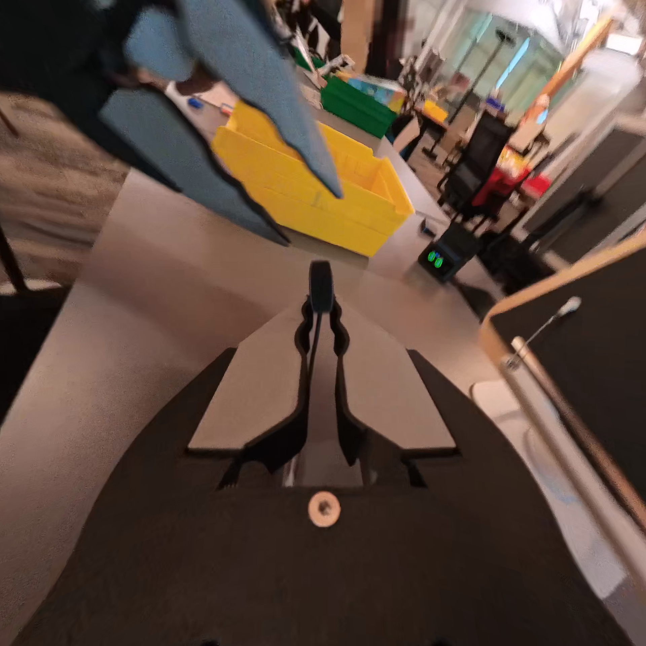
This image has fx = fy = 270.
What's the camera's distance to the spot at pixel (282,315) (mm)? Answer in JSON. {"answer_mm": 114}
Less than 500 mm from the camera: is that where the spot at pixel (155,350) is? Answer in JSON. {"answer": true}
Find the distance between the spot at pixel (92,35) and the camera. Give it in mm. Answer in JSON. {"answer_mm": 102}
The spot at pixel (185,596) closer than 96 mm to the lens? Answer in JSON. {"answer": true}
